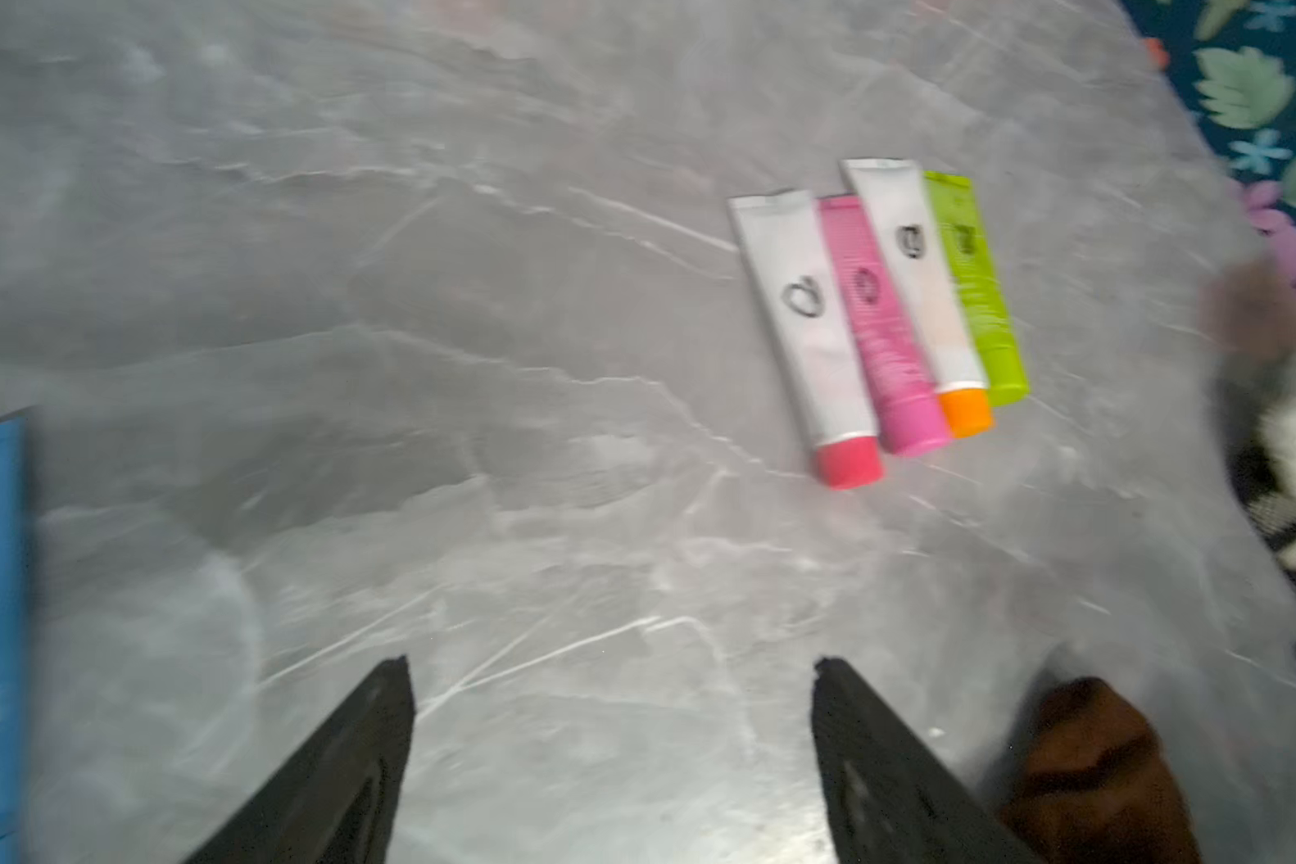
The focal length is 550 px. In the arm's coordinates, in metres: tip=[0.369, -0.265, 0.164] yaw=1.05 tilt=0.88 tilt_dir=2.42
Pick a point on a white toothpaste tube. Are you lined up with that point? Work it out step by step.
White toothpaste tube: pixel (775, 220)
Where the gripper would land if lowered vertically: (542, 643)
Gap right in the image ~ 0.119 m
Gap up in the image ~ 0.206 m
Image right, in the arm's axes = (cos(yaw), sin(yaw)) = (cos(1.05), sin(1.05)) = (0.498, 0.867)
Image up, in the arm's axes = (-sin(yaw), cos(yaw)) = (-0.867, 0.498)
Move = gap right * image right + gap up * image up = 0.119 * (0.498, 0.867) + 0.206 * (-0.867, 0.498) = (-0.119, 0.206) m
Goal = tip + move = (0.369, -0.265) + (-0.119, 0.206) = (0.250, -0.059) m
Length of the move = sqrt((-0.119)**2 + 0.206**2) = 0.238 m
Lined up (within 0.02 m)? 0.238 >= 0.02, so no
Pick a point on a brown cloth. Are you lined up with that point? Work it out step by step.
Brown cloth: pixel (1098, 807)
Where the gripper would land if lowered vertically: (542, 643)
Gap right in the image ~ 0.243 m
Gap up in the image ~ -0.062 m
Image right, in the arm's axes = (cos(yaw), sin(yaw)) = (cos(1.05), sin(1.05)) = (0.498, 0.867)
Image up, in the arm's axes = (-sin(yaw), cos(yaw)) = (-0.867, 0.498)
Move = gap right * image right + gap up * image up = 0.243 * (0.498, 0.867) + (-0.062) * (-0.867, 0.498) = (0.175, 0.180) m
Goal = tip + move = (0.369, -0.265) + (0.175, 0.180) = (0.544, -0.085) m
Length of the move = sqrt(0.175**2 + 0.180**2) = 0.251 m
Lined up (within 0.02 m)? 0.251 >= 0.02, so no
